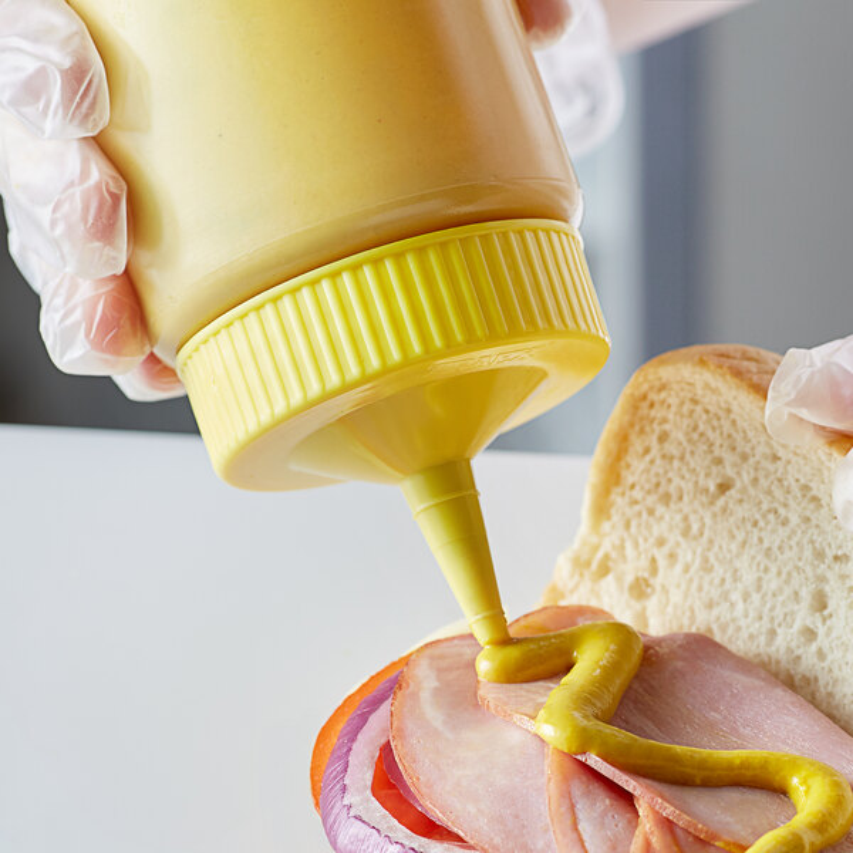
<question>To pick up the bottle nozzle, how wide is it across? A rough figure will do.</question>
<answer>about 0.01 m</answer>
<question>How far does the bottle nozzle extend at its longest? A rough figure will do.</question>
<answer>about 0.03 m</answer>
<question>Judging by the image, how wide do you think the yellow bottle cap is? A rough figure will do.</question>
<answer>about 0.06 m</answer>
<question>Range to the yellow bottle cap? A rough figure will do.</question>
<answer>about 0.25 m</answer>
